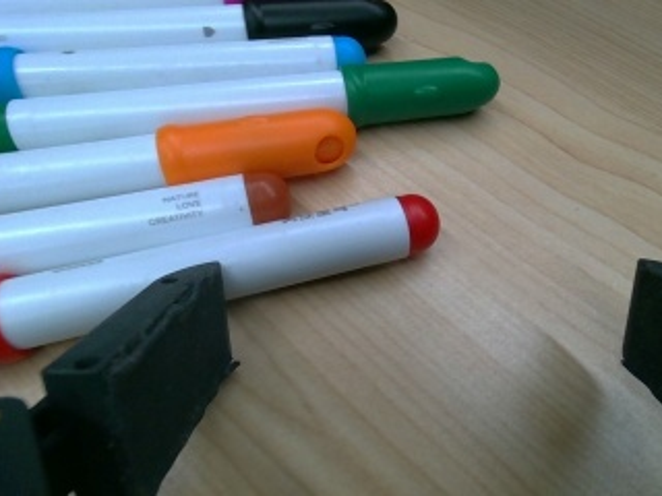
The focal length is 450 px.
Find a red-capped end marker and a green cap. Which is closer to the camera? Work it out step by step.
Red-capped end marker: at (420, 211), depth ≈ 10.7 cm
Green cap: at (412, 89), depth ≈ 12.8 cm
Compare the depths: 10.7 < 12.8
Answer: red-capped end marker
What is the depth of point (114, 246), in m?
0.098
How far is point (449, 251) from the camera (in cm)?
11.8
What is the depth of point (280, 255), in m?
0.099
